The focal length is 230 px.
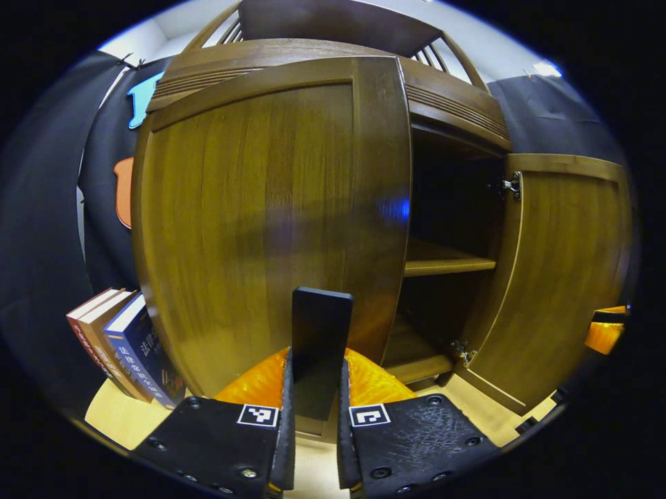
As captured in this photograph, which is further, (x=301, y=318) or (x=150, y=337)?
(x=150, y=337)

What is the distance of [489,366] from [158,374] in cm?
60.8

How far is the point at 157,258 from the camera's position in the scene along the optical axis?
0.175 m

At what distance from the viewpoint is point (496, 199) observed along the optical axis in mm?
279

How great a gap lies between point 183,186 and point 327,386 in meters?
0.212

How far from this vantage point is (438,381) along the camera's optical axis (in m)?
0.417

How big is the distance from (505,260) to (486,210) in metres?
0.101

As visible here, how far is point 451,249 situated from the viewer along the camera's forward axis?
377 millimetres

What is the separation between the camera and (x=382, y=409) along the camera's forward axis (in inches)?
2.58

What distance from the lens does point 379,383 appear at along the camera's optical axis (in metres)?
0.093

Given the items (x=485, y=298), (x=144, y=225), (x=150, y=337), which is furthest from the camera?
(x=485, y=298)

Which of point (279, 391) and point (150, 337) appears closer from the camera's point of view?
point (279, 391)

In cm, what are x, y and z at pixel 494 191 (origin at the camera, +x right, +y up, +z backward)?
(26.5, 10.7, -27.9)

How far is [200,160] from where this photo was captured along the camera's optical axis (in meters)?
0.149

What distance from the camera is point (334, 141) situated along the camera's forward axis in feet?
0.463

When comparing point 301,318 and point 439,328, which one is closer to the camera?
point 301,318

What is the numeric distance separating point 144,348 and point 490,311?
585 mm

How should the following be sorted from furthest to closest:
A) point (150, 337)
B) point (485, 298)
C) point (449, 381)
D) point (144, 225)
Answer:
point (449, 381)
point (485, 298)
point (150, 337)
point (144, 225)

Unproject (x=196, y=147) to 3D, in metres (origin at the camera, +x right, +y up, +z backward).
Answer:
(-0.116, 0.102, -0.146)

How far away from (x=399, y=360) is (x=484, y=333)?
0.197 m

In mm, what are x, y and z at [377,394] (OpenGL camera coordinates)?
(22, -78, -83)

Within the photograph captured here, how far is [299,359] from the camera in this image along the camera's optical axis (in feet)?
0.377

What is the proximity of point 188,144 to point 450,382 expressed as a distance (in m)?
0.705
